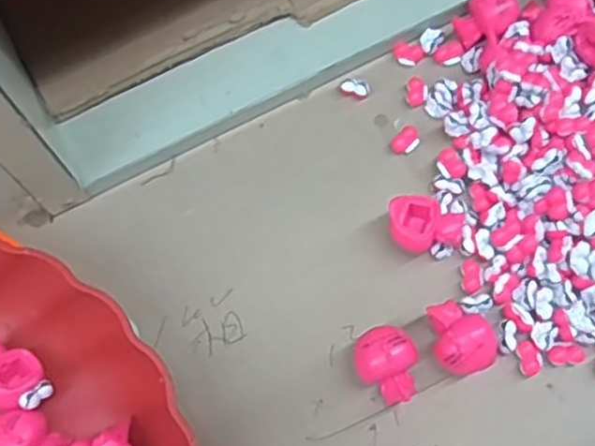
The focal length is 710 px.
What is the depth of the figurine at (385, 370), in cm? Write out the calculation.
Edge pixels: (388, 325), (389, 406)
Real size ≈ 3.4 cm
Size in pixels = √((389 - 388)² + (406 - 325)²) = 81 px
Distance from the camera = focal length · real size / size in pixels = 710 · 3.4 / 81 = 29.8 cm
